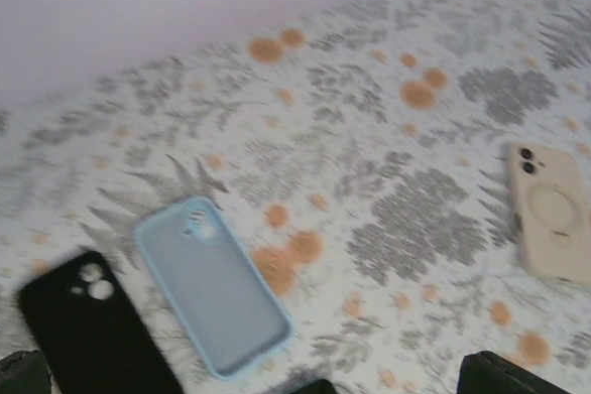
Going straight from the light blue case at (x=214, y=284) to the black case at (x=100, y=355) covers 0.105 m.
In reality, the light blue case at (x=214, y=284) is 0.077 m wide.
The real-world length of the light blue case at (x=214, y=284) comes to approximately 0.155 m.
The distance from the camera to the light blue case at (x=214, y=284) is 0.372 m.
